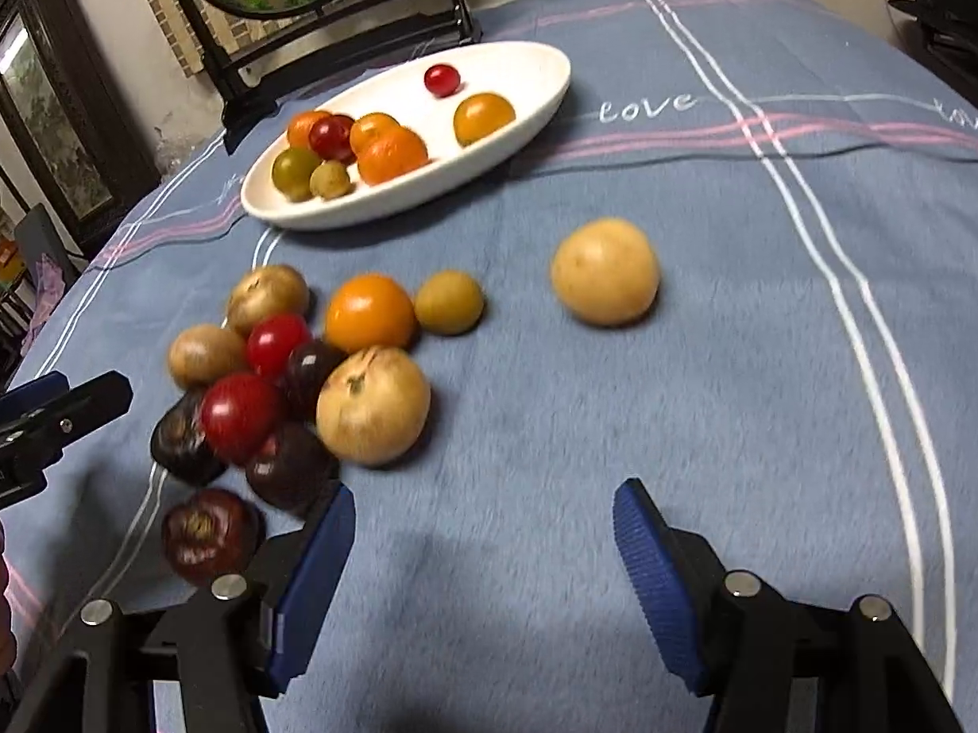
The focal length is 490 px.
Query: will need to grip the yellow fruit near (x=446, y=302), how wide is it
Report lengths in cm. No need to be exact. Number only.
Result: 3
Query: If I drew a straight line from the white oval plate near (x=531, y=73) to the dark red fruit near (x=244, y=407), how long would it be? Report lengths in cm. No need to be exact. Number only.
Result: 31
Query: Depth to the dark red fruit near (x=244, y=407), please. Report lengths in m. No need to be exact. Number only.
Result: 0.16
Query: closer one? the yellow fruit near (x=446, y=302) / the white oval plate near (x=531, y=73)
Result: yellow fruit
